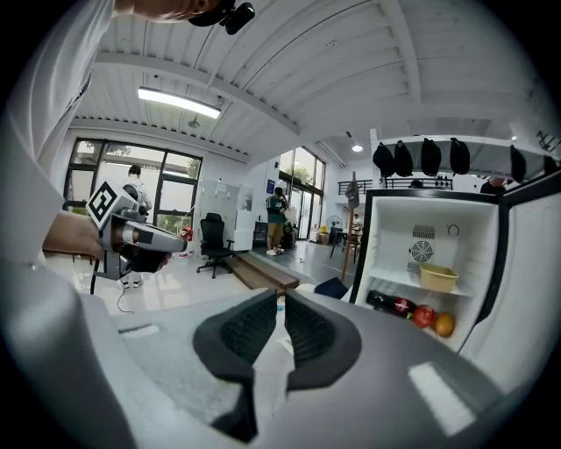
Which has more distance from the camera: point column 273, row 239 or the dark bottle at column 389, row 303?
point column 273, row 239
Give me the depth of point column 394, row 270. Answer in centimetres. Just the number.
40.3
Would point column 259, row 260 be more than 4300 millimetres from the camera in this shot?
nope
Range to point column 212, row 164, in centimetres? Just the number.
297.6
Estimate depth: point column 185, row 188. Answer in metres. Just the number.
2.795
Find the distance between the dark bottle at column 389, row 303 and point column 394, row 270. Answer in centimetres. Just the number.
13.0
